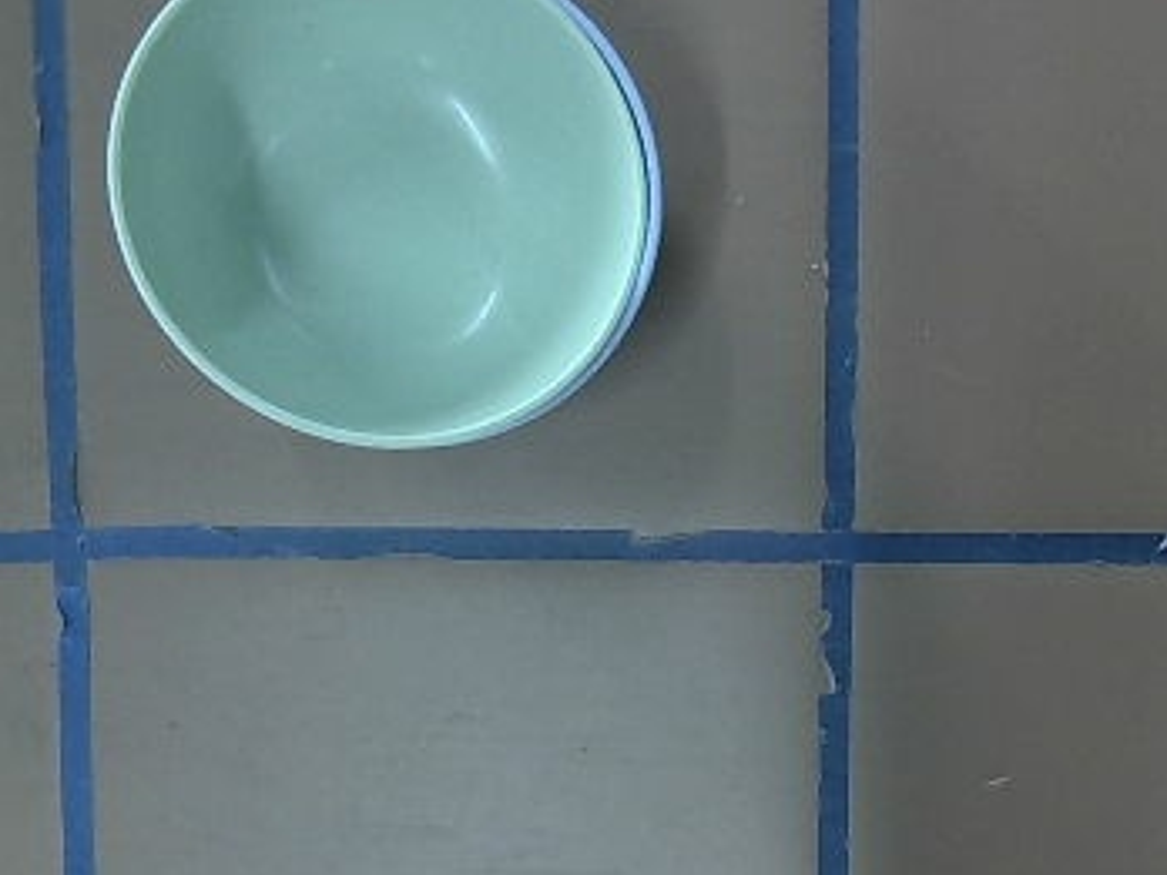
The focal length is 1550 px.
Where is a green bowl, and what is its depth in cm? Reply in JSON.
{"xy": [360, 189], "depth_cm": 46.1}
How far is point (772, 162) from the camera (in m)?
0.473
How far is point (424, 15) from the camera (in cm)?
43.4
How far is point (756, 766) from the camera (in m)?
0.490
